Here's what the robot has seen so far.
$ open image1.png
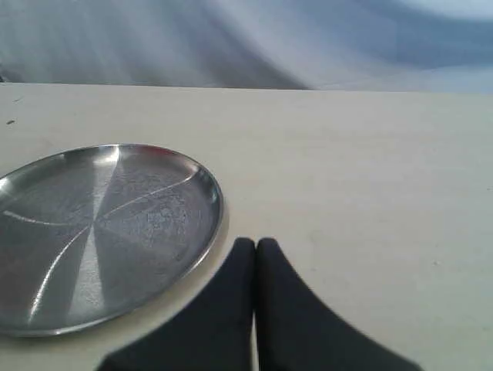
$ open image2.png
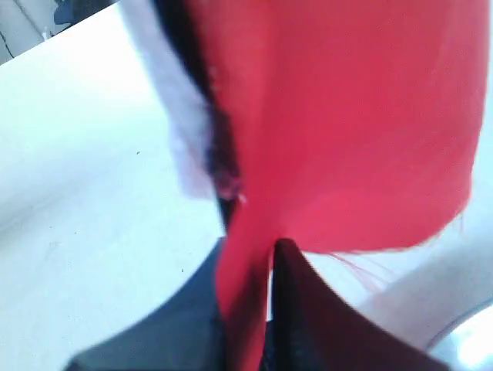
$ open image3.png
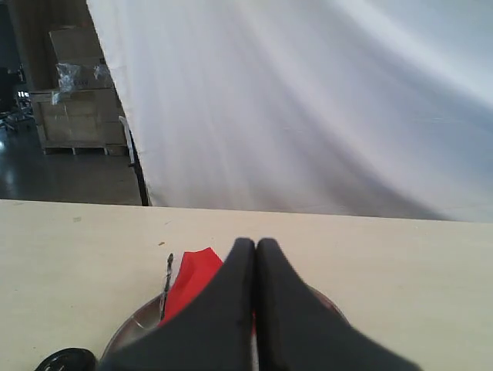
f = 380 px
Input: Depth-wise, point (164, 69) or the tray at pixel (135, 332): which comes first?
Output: The tray at pixel (135, 332)
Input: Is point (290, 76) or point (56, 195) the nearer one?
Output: Point (290, 76)
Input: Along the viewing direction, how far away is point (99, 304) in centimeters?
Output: 52.5 centimetres
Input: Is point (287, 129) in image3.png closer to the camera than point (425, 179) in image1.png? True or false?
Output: False
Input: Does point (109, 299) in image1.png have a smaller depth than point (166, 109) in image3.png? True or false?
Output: True
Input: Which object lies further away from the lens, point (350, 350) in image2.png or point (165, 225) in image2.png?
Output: Point (165, 225) in image2.png
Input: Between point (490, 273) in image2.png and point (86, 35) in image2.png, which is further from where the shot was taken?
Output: Point (86, 35) in image2.png
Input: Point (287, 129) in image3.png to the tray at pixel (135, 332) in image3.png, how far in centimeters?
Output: 80.3 centimetres
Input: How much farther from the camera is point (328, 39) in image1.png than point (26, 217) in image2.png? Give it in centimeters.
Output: 69.8 centimetres
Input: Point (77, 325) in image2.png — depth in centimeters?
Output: 24.6 centimetres
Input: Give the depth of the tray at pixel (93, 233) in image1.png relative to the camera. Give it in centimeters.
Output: 39.0 centimetres
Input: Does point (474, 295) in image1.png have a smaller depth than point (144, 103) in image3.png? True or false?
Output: True
